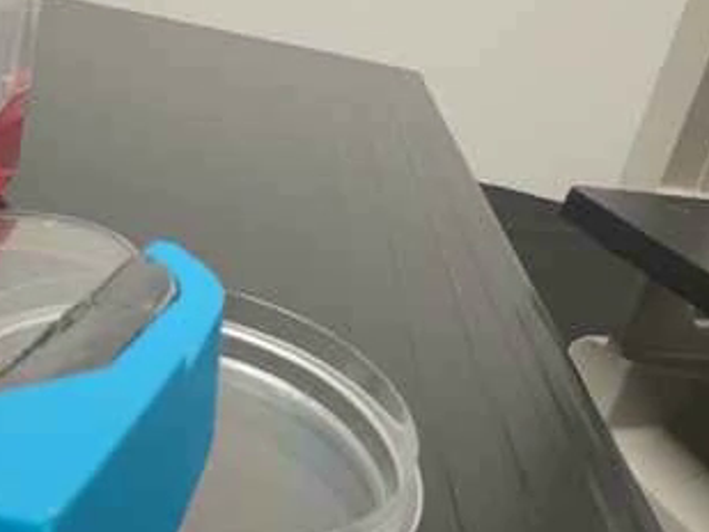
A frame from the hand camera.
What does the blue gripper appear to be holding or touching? a clear round piece of plastic
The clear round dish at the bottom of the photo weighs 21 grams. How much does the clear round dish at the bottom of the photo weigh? It weighs 21 grams.
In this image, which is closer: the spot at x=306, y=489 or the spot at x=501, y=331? the spot at x=306, y=489
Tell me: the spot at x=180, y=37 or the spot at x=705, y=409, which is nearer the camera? the spot at x=705, y=409
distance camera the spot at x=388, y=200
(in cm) 37.9 centimeters
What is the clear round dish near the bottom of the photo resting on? the dark tabletop
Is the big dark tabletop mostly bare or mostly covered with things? mostly bare
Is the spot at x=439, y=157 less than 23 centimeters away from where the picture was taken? no
